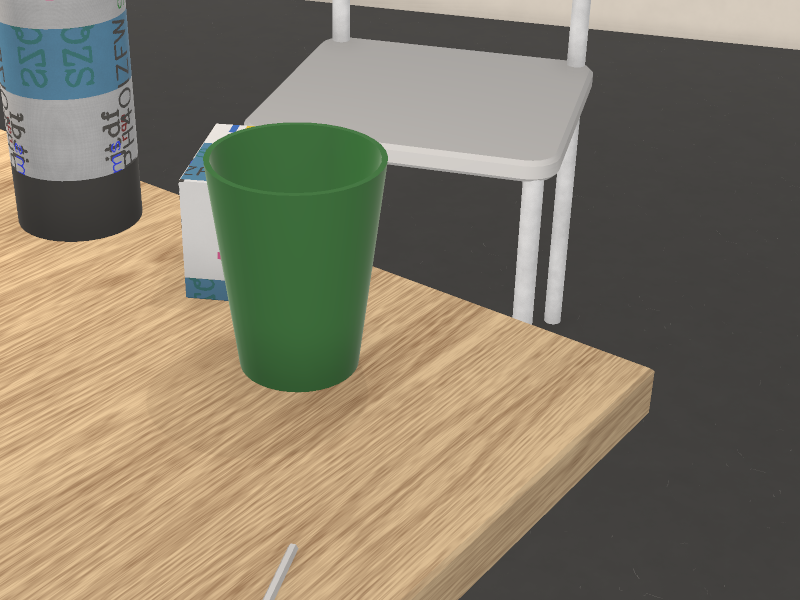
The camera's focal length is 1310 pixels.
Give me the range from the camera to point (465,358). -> about 685 millimeters
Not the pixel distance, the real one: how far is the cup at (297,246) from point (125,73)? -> about 229 millimeters
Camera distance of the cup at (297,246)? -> about 603 millimeters
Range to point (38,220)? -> about 788 millimeters
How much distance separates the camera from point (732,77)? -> about 3359 millimeters
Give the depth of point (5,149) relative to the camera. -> about 910 millimeters
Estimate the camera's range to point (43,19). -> about 723 millimeters
